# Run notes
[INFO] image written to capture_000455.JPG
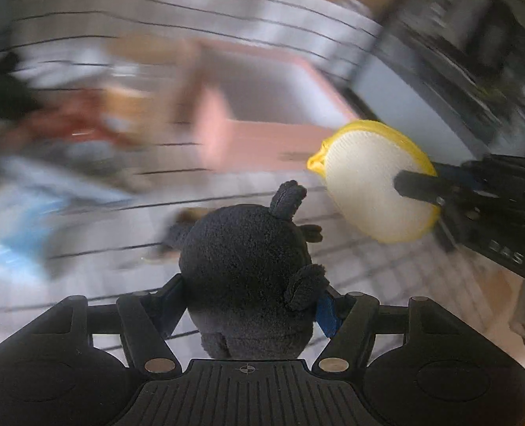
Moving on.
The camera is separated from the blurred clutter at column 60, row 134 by 224 millimetres.
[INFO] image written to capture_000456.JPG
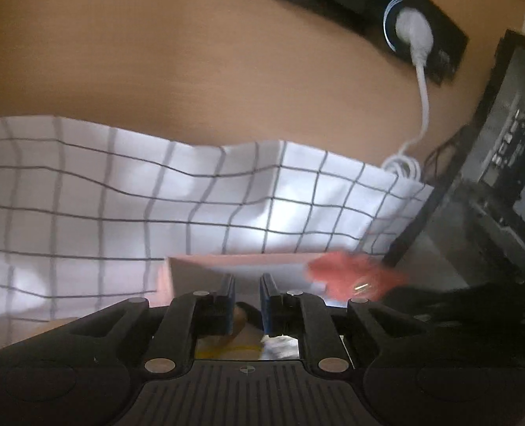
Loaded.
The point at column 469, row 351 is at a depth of 55 millimetres.
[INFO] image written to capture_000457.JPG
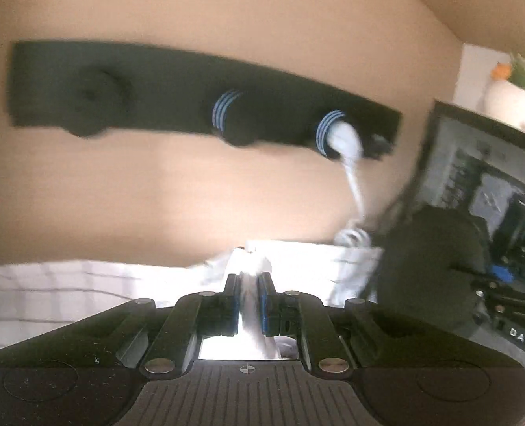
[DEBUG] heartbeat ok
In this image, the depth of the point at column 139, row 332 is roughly 71 millimetres.
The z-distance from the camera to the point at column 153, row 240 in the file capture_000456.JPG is 280 millimetres.
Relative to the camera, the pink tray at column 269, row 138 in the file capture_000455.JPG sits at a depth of 279 millimetres.
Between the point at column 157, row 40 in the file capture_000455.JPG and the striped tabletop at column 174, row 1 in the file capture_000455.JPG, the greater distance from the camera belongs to the striped tabletop at column 174, row 1 in the file capture_000455.JPG.
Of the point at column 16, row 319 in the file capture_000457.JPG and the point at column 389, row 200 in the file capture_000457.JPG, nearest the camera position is the point at column 16, row 319 in the file capture_000457.JPG.
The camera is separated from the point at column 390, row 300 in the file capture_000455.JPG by 270 millimetres.
